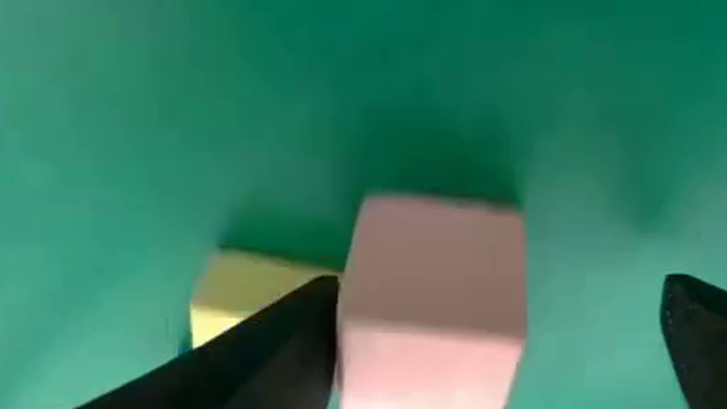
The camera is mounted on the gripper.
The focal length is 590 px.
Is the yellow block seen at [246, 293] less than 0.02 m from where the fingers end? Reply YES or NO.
NO
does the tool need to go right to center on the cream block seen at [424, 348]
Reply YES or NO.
NO
